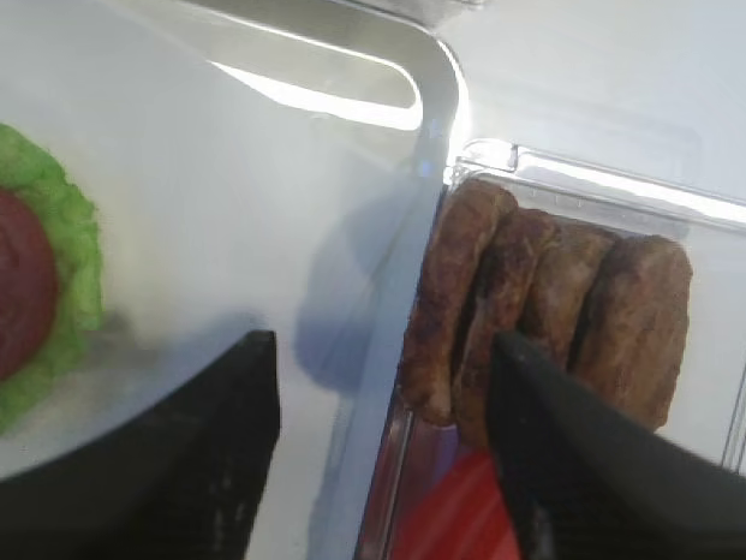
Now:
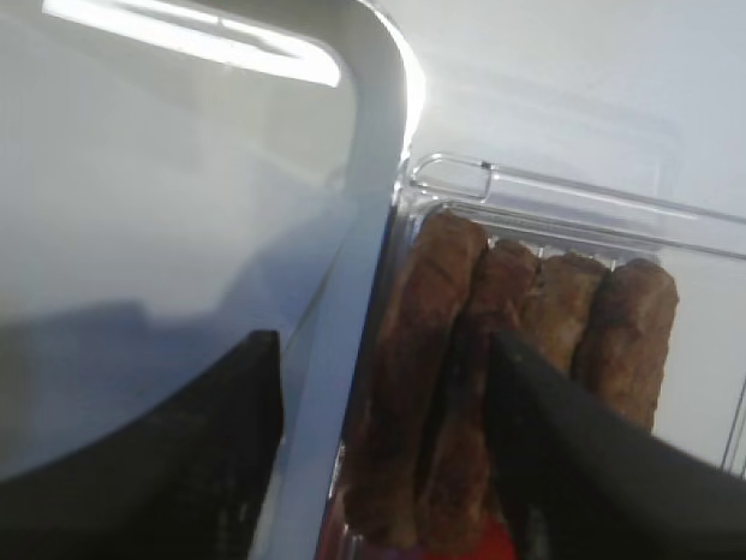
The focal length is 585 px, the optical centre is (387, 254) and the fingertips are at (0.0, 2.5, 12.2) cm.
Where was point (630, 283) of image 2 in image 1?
[636, 245]
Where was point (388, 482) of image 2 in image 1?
[429, 355]
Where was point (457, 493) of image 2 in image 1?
[480, 372]
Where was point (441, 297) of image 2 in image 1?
[472, 226]
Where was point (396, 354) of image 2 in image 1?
[436, 262]
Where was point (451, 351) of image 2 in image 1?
[479, 271]
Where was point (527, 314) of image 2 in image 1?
[546, 259]
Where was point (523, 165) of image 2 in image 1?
[550, 148]
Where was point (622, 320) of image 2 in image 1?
[626, 269]
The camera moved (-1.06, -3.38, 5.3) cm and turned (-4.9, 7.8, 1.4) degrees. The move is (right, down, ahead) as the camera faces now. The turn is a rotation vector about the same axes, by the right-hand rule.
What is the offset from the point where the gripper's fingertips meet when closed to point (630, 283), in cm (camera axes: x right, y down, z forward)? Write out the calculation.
Match in image 1: (636, 245)
Lens distortion: small
Without the rotation = (636, 245) rotated by (4.9, -7.8, -1.4) degrees = (547, 191)
Shift in y = 191 - 283 = -92 px
Pixels from centre = 191 - 254 = -63 px
Depth = (focal length × move down - pixels from centre × move ahead) / shift = (585 × (-3.38) - (-63) × 5.3) / (-92) = (-1977.3 - (-333.9)) / (-92) = -1643.4 / (-92) = 17.9 cm
Right of the camera = (x - centre x) × depth / focal length = (630 - 387) × 17.9 / 585 = 7.4 cm
Down from the camera = (y - centre y) × depth / focal length = (283 - 254) × 17.9 / 585 = 0.9 cm
Offset = (right, down, depth) - fingertips = (7.4, 0.9, 17.9) - (0.0, 2.5, 12.2) = (7.4, -1.6, 5.7) cm
Between the fingers? no
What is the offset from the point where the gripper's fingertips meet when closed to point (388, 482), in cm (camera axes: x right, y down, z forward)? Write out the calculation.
Match in image 1: (429, 355)
Lens distortion: small
Without the rotation = (429, 355) rotated by (4.9, -7.8, -1.4) degrees = (351, 304)
Shift in y = 304 - 482 = -178 px
Pixels from centre = 304 - 254 = 50 px
Depth = (focal length × move down - pixels from centre × move ahead) / shift = (585 × (-3.38) - 50 × 5.3) / (-178) = (-1977.3 - 265) / (-178) = -2242.3 / (-178) = 12.6 cm
Right of the camera = (x - centre x) × depth / focal length = (388 - 387) × 12.6 / 585 = 0.0 cm
Down from the camera = (y - centre y) × depth / focal length = (482 - 254) × 12.6 / 585 = 4.9 cm
Offset = (right, down, depth) - fingertips = (0.0, 4.9, 12.6) - (0.0, 2.5, 12.2) = (0.0, 2.4, 0.4) cm
Between the fingers? no
